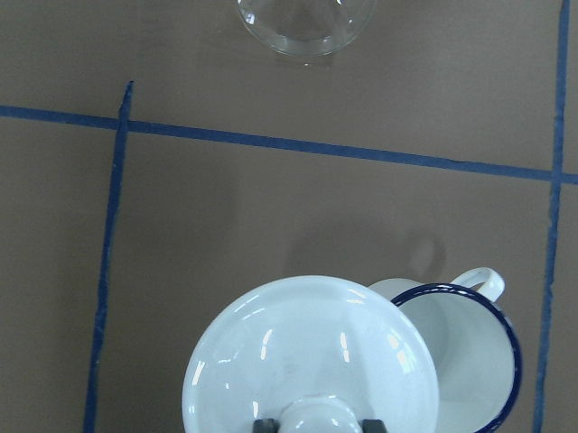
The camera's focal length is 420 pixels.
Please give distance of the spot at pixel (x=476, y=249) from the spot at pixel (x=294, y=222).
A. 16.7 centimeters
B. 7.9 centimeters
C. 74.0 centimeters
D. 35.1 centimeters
A.

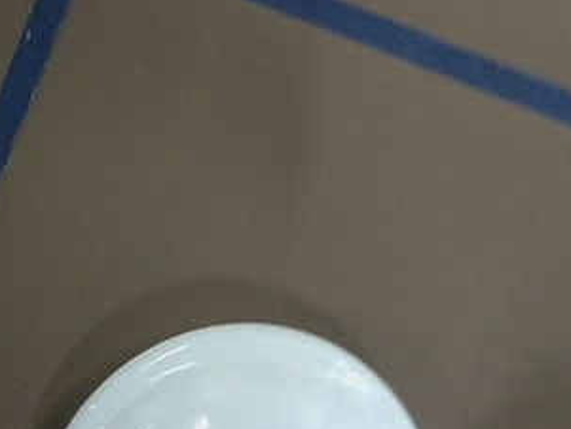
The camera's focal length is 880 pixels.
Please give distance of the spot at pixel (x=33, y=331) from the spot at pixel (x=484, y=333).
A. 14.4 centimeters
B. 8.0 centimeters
A.

